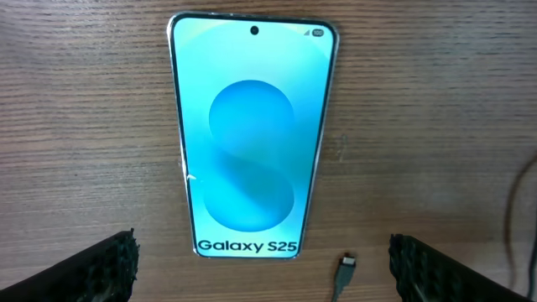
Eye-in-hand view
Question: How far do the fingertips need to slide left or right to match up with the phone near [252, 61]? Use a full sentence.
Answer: Centering the tool tip on the phone calls for a sideways translation of 0.6 centimeters to the left.

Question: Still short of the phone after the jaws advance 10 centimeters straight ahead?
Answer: No.

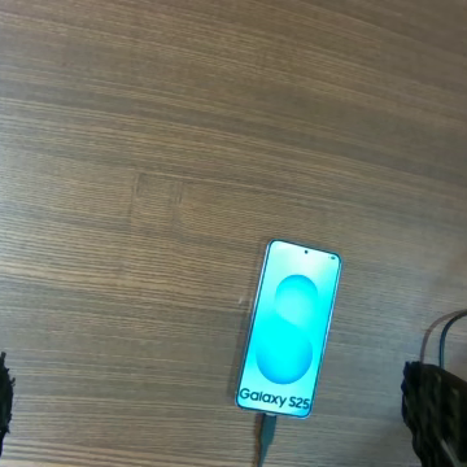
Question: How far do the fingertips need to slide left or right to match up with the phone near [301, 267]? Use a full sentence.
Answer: Centering the tool tip on the phone calls for a sideways translation of 7.6 centimeters to the right.

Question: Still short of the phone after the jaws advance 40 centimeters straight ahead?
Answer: No.

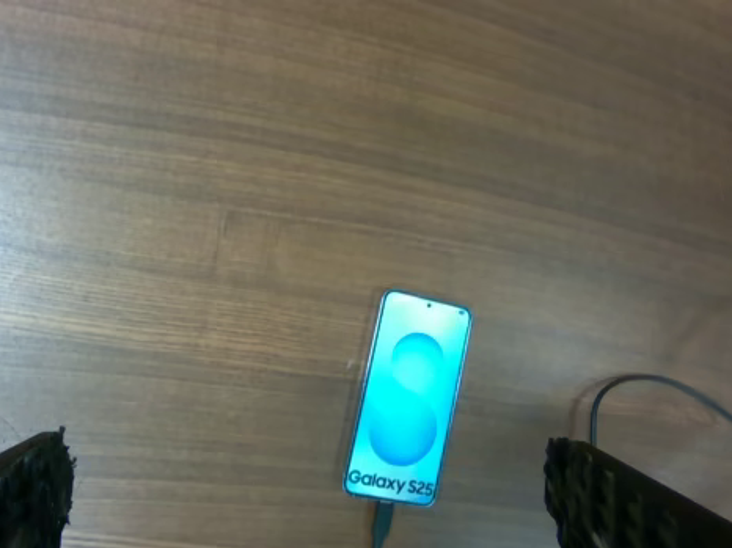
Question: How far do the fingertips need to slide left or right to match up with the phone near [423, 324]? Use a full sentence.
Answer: Centering the tool tip on the phone calls for a sideways translation of 7.6 centimeters to the right.

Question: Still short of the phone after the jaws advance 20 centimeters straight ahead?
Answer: Yes.

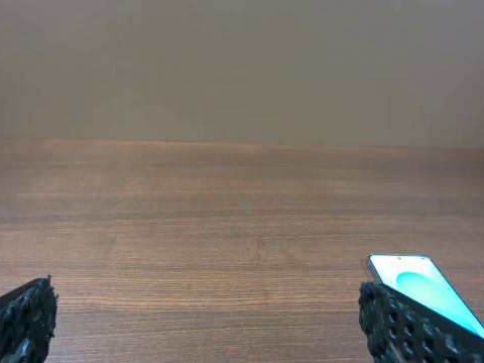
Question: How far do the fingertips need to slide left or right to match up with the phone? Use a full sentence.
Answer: Centering the tool tip on the phone calls for a sideways translation of 20.5 centimeters to the right.

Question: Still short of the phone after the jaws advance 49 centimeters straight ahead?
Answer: No.

